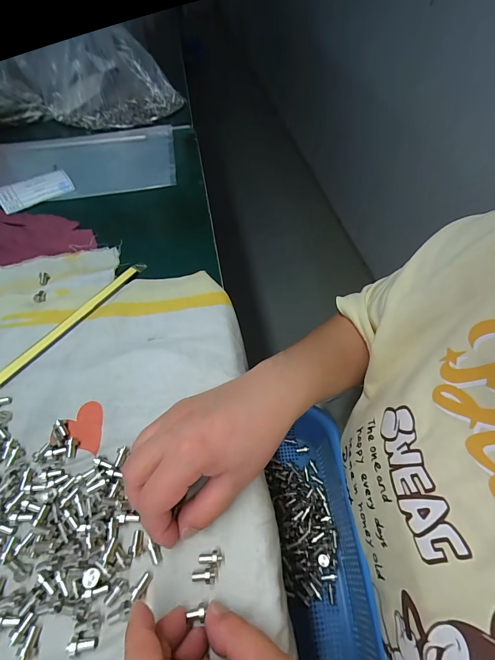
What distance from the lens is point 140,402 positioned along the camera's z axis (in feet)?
0.921

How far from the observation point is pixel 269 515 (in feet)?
0.764

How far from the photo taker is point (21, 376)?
298mm

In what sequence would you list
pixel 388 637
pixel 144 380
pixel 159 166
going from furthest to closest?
pixel 159 166
pixel 144 380
pixel 388 637

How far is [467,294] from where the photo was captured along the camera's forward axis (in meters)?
0.209

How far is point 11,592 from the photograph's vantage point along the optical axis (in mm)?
202

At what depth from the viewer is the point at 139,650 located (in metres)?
0.150

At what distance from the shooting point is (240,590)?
203 millimetres

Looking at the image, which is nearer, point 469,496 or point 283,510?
point 469,496

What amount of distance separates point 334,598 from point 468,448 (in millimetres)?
239

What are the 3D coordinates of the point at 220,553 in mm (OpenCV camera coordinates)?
(-18, 149, 211)

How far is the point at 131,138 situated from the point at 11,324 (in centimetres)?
42.9

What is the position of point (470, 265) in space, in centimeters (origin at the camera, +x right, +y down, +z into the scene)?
(14.8, -4.3, 20.9)

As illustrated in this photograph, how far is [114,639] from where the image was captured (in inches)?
7.46

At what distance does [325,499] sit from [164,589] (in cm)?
20.6

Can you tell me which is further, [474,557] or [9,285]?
[9,285]

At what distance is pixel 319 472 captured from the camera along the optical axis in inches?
14.77

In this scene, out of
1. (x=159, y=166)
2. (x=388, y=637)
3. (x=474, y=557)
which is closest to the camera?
(x=474, y=557)

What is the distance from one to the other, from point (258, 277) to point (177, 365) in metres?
1.929

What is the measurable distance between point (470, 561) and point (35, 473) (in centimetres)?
29.3

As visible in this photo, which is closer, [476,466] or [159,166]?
[476,466]

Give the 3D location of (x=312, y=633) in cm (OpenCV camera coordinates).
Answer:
(6.2, 28.8, 30.0)

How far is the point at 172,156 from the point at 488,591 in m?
0.638
